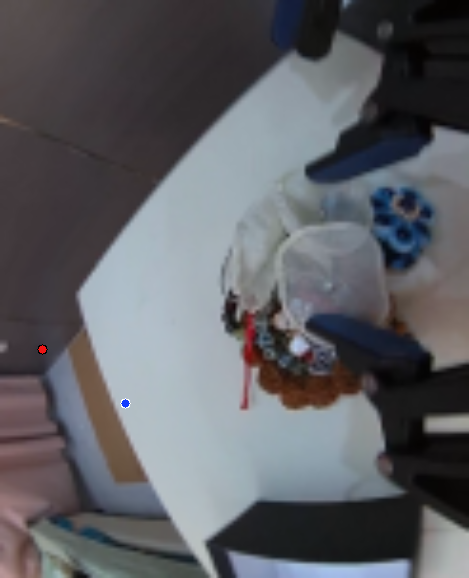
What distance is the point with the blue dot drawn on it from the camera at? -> Estimated at 24.6 centimeters.
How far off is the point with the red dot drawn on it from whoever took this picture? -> Its depth is about 111.3 centimeters.
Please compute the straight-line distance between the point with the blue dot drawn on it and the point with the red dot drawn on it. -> Around 117.9 centimeters, point to point.
